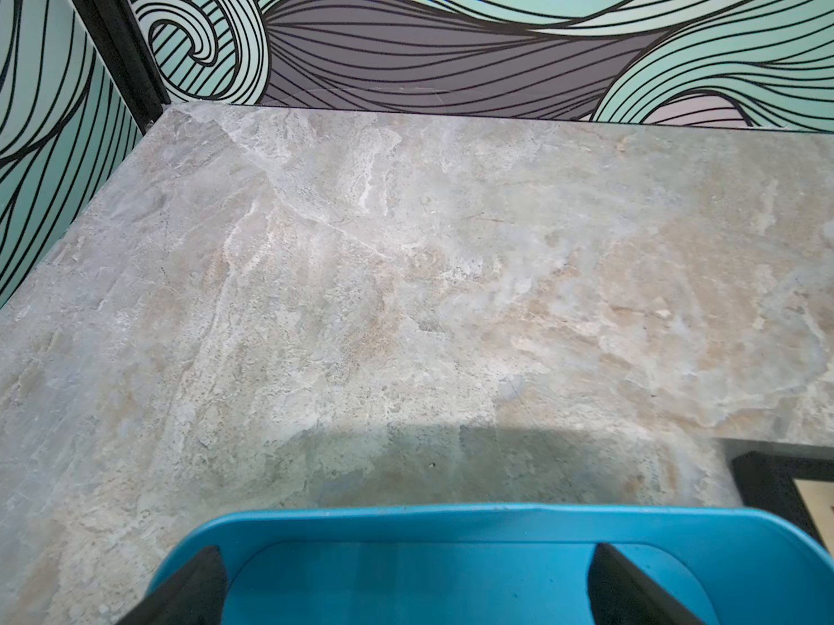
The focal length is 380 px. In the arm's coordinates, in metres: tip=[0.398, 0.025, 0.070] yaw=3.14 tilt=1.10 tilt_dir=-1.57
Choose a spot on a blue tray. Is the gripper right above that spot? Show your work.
Blue tray: at (404, 587)
Where the gripper would land: (404, 590)
Gap right in the picture ~ 0.000 m
Gap up in the picture ~ 0.001 m
Picture right, in the arm's axes = (cos(yaw), sin(yaw)) = (cos(3.14), sin(3.14)) = (-1.000, 0.002)
Picture up, in the arm's axes = (-sin(yaw), cos(yaw)) = (-0.002, -1.000)
Move = gap right * picture right + gap up * picture up = 0.000 * (-1.000, 0.002) + 0.001 * (-0.002, -1.000) = (0.000, -0.001) m
New position = tip + move = (0.398, 0.025) + (0.000, -0.001) = (0.398, 0.024) m
Distance to move = sqrt(0.000**2 + (-0.001)**2) = 0.001 m
Lined up (within 0.02 m)? 0.001 < 0.02, so yes
